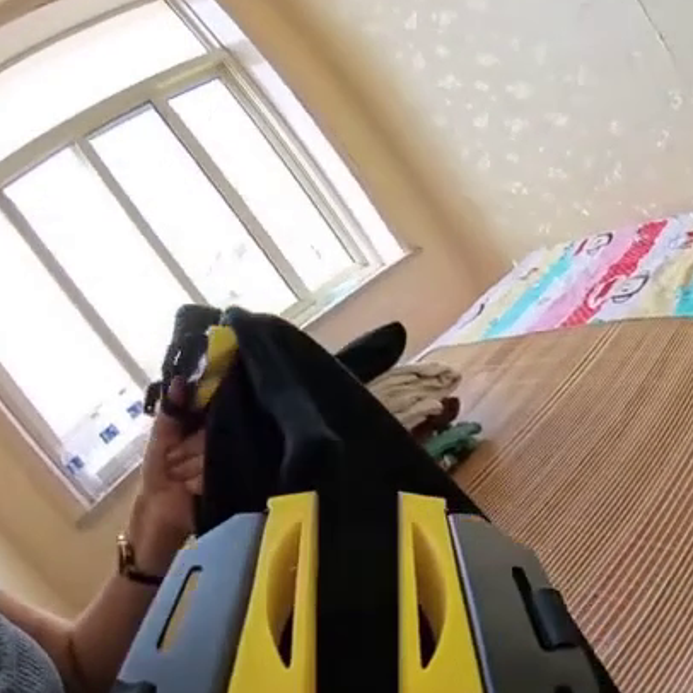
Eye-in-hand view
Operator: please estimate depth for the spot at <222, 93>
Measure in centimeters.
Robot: About 249.7 centimeters.
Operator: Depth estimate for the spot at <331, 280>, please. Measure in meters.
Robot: 2.452 meters.
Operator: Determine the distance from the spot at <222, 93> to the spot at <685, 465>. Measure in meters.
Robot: I get 2.708 meters.
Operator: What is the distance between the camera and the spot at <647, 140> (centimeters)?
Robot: The depth is 149.6 centimeters.
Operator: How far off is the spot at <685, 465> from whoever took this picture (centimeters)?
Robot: Depth: 59.6 centimeters.
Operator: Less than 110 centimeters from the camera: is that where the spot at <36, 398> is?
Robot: No
